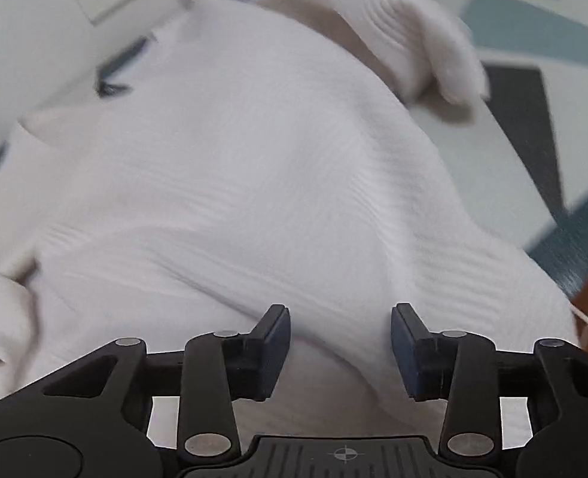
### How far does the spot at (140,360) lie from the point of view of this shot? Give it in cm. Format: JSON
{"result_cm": 8.4}

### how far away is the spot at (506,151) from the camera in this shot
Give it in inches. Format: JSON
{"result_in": 9.4}

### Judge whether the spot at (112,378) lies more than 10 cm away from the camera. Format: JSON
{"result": false}

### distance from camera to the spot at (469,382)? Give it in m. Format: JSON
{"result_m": 0.074}

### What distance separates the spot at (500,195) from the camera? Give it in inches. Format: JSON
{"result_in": 8.7}

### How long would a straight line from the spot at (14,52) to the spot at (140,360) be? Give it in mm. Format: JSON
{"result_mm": 651}

